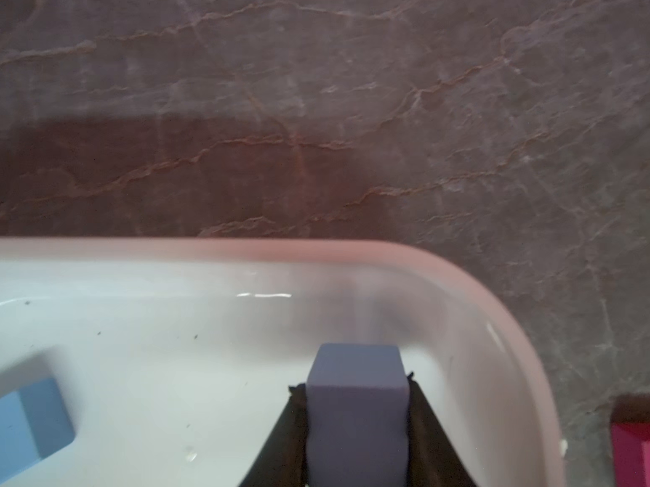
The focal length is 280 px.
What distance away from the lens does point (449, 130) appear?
0.472 ft

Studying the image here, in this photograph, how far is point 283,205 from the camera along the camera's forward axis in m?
0.144

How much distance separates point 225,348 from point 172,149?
0.095m

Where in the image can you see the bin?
(258, 252)

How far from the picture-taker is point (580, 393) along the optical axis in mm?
127

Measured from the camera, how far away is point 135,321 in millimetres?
138

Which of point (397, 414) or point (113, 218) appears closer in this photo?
point (397, 414)

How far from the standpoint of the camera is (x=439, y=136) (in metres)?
0.144

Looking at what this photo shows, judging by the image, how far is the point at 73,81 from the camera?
15.7 cm

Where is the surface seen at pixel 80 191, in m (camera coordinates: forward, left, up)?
(0.150, 0.118, 0.023)

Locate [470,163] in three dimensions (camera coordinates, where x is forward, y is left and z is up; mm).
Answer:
(142, -76, 39)

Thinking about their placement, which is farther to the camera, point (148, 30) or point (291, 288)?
point (148, 30)

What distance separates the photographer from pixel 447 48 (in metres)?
0.149

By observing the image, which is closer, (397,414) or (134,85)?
(397,414)

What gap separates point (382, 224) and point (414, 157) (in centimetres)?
3.7

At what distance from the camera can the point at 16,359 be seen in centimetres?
13.9

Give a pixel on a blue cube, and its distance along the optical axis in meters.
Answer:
(355, 422), 0.077 meters

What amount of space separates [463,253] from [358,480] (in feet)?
0.335

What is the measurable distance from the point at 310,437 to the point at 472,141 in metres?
0.144
